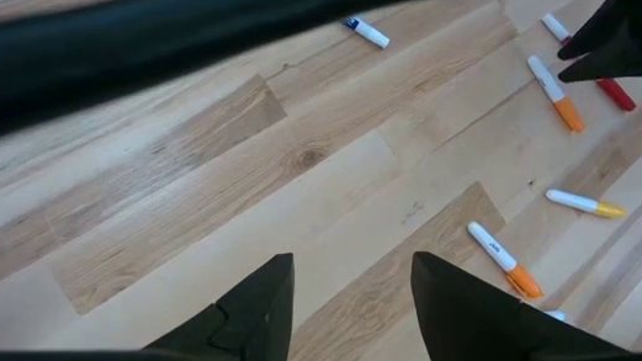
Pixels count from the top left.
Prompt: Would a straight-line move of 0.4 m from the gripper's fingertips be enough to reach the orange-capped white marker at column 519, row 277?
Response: yes

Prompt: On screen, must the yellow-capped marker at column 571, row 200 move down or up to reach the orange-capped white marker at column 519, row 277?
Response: down

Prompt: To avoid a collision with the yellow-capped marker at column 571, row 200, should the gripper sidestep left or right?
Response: left

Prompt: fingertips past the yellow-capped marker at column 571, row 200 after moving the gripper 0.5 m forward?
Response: yes

